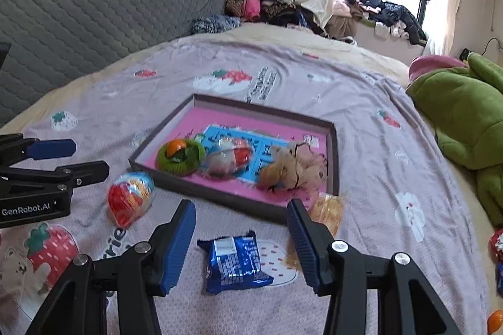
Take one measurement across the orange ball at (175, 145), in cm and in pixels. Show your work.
True size ≈ 3.3 cm
Edge pixels: (165, 152), (184, 140)
Size in pixels = √((184 - 165)² + (152 - 140)²) = 22 px
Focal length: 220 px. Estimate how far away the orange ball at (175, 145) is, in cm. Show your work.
Distance from the camera = focal length × true size / size in pixels = 220 × 3.3 / 22 = 33.0 cm
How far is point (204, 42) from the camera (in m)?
0.895
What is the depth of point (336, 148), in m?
0.355
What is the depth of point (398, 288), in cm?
4.8
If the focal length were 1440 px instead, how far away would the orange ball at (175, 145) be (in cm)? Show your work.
Distance from the camera = focal length × true size / size in pixels = 1440 × 3.3 / 22 = 216.0 cm
